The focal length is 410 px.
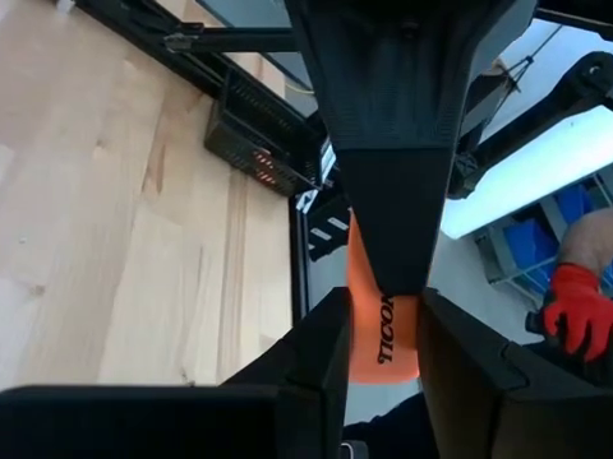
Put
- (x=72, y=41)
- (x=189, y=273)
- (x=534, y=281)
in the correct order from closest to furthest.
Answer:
(x=189, y=273)
(x=72, y=41)
(x=534, y=281)

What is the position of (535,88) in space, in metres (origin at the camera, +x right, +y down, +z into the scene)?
(1.972, -1.215, 3.390)

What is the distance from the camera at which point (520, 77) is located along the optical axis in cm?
337.0

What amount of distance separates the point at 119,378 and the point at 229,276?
0.144 m

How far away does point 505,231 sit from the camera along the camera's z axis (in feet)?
11.716

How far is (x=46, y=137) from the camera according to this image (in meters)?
0.354

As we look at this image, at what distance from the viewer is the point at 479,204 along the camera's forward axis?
3.300m

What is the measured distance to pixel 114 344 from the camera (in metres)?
0.314

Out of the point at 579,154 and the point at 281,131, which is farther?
the point at 579,154

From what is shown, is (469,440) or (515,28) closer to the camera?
(469,440)

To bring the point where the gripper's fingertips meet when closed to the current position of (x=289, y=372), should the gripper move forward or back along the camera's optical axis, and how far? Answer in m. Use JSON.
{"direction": "back", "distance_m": 0.046}

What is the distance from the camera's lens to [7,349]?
0.268 metres

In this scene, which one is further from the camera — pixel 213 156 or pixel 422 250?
pixel 213 156

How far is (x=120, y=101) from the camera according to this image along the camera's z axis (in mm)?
430

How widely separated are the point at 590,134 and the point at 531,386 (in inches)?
133.87

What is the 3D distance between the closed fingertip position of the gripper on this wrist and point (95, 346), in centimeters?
26.7

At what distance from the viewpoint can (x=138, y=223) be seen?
378 millimetres

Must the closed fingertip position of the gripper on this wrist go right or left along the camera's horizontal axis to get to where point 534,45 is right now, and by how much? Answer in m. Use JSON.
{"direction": "right", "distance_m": 1.839}

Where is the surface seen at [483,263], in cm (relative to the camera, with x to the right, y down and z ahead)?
(161.9, 31.0, 364.7)

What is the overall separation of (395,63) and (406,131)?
0.016 metres

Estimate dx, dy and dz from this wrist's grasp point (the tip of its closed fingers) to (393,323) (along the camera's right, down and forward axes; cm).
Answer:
(0.2, 0.3, -0.9)

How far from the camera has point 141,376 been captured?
31.6 centimetres

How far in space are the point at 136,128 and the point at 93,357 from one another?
0.230 metres

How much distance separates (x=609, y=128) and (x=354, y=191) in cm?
338.6

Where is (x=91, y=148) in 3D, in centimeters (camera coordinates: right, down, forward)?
(-18.8, -7.1, 38.0)

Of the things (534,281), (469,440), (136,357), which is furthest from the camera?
(534,281)

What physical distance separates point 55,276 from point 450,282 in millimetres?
2922
